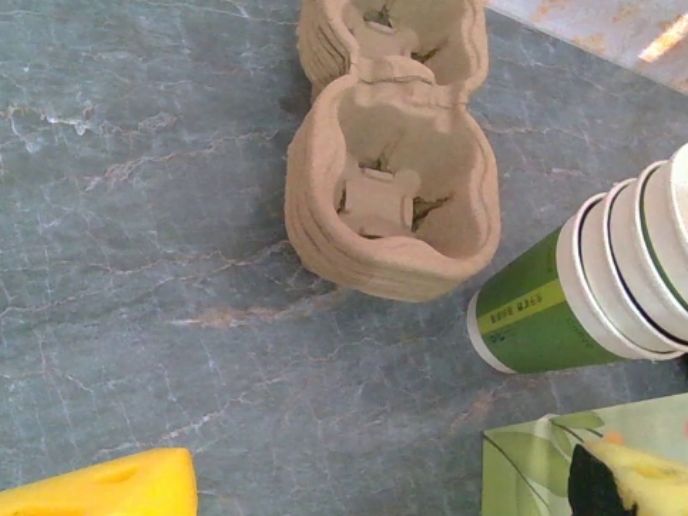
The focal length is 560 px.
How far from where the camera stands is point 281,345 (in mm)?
300

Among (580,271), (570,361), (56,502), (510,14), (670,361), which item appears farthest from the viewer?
(510,14)

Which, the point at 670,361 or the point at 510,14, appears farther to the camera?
the point at 510,14

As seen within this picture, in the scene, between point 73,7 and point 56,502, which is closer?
point 56,502

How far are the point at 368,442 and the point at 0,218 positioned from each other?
0.212m

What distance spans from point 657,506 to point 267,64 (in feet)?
1.139

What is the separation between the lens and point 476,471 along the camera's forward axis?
1.047 feet

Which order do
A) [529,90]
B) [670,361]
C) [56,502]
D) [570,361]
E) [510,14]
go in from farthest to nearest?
[510,14]
[529,90]
[670,361]
[570,361]
[56,502]

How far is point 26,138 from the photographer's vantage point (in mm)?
286

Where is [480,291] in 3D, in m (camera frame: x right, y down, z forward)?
(0.086, 0.021, 0.346)

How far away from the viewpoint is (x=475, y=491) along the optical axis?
31.4 centimetres

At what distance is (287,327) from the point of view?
0.305 meters

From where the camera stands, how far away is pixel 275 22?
380 millimetres

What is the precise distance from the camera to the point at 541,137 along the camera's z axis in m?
0.452

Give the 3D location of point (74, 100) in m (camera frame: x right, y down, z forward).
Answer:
(-0.142, -0.083, 0.304)

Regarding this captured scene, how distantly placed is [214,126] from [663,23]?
0.460 metres

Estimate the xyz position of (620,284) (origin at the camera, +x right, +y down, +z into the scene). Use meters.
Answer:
(0.120, 0.011, 0.236)

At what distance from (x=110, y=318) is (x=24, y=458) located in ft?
0.223

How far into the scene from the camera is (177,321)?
11.17 inches

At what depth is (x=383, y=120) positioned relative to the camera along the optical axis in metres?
0.297

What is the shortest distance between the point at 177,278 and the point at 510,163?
265 millimetres

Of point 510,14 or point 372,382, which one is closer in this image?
point 372,382

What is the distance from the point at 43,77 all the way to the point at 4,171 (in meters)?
0.059
